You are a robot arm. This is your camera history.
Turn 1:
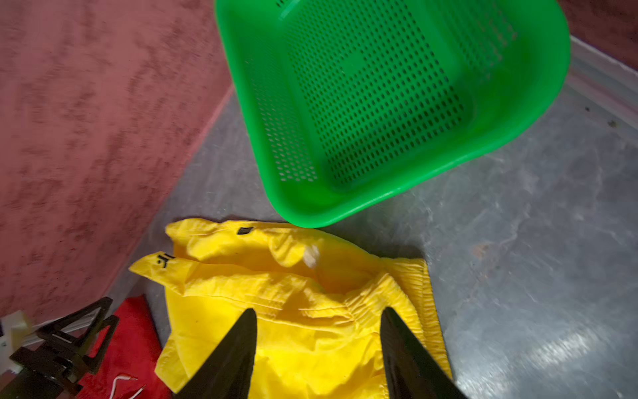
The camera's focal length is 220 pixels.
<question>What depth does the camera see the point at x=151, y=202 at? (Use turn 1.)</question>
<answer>55.8 centimetres</answer>
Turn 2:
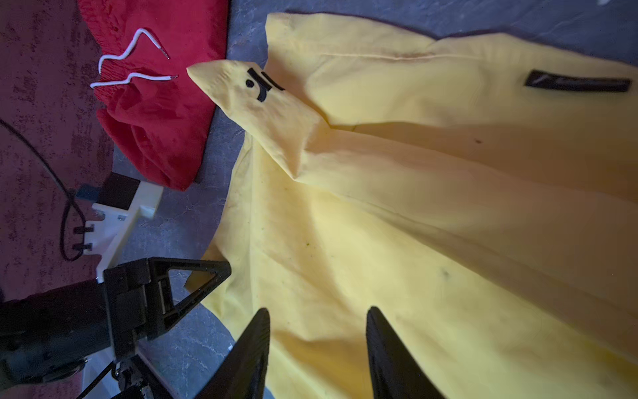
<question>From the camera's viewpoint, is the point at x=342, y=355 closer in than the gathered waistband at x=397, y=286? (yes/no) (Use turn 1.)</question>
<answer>no</answer>
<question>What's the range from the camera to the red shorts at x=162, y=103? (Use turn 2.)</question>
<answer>29.4 centimetres</answer>
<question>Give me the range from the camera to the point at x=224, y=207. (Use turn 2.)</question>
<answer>27.0 centimetres</answer>
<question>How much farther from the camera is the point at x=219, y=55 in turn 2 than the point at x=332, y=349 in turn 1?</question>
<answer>5.4 centimetres</answer>
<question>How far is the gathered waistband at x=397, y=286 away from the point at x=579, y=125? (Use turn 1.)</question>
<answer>21.6 centimetres</answer>
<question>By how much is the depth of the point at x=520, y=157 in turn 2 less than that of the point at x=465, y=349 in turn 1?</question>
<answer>10.9 centimetres</answer>
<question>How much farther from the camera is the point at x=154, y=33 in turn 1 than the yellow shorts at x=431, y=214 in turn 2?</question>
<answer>19.9 centimetres</answer>
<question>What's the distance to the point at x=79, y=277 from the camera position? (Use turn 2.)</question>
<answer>49.5 centimetres</answer>
